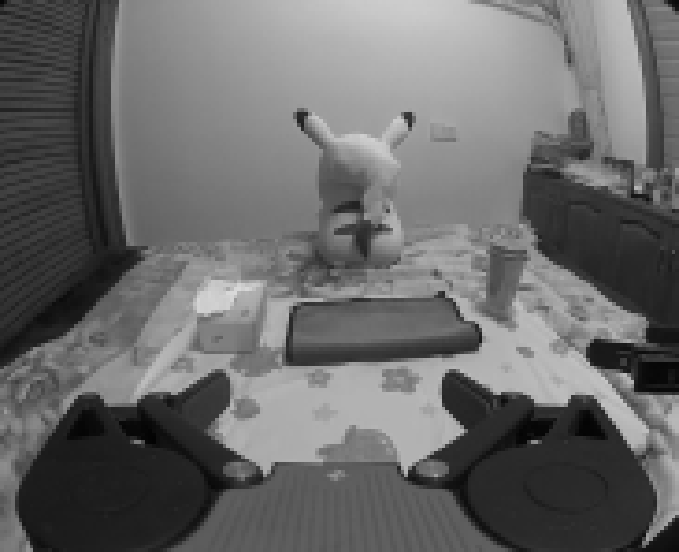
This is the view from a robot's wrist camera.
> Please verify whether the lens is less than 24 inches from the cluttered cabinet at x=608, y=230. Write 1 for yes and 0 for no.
0
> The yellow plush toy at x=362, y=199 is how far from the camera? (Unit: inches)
31.1 inches.
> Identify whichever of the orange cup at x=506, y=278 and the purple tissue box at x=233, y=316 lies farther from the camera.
The orange cup.
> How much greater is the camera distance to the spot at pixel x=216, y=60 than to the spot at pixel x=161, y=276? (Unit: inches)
26.7 inches.
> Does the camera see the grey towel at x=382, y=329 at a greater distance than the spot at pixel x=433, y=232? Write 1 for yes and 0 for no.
0
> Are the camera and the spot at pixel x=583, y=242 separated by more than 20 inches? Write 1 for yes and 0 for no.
1
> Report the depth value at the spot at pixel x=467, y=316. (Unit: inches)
22.4 inches.
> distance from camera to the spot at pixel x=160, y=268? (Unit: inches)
31.5 inches.
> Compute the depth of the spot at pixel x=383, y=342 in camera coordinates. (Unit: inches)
18.0 inches.
